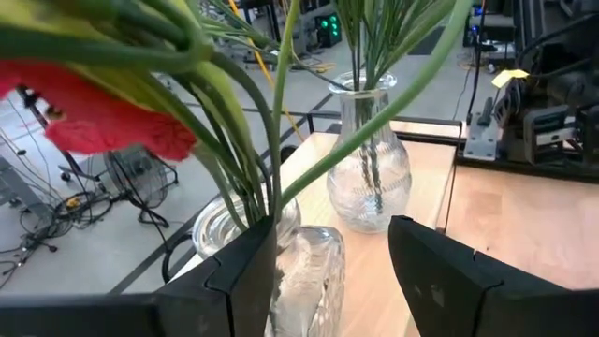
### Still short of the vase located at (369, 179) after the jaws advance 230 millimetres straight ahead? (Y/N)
N

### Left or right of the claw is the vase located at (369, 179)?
Pretty sure it's right.

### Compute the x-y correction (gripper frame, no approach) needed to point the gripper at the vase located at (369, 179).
Shift 42 millimetres right and 32 millimetres down.

